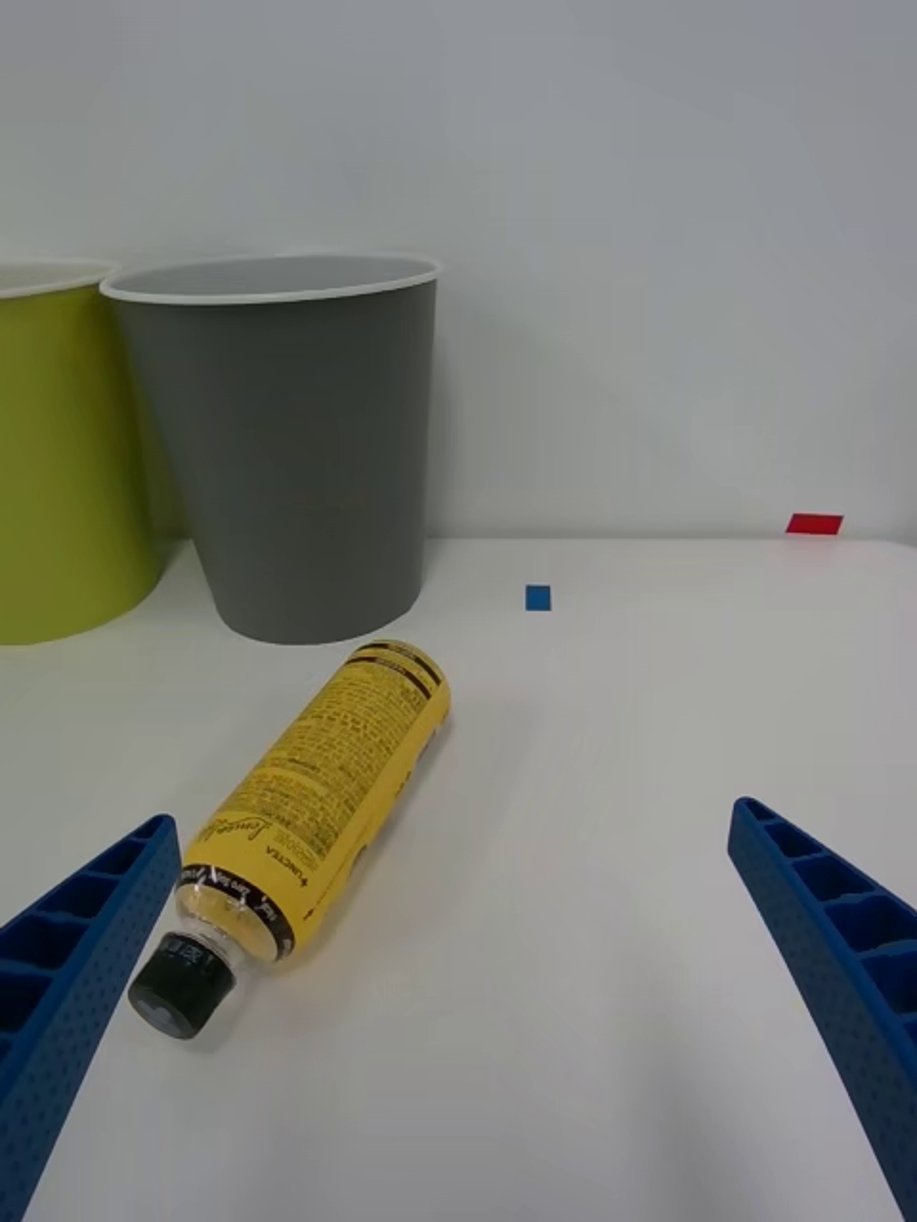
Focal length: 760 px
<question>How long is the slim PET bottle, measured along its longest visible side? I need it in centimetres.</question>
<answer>20.6</answer>
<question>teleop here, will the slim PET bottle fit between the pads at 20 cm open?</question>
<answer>Yes</answer>
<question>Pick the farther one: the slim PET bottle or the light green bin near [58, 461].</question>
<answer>light green bin</answer>
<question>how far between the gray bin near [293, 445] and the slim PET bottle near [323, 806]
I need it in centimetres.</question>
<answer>21.9</answer>
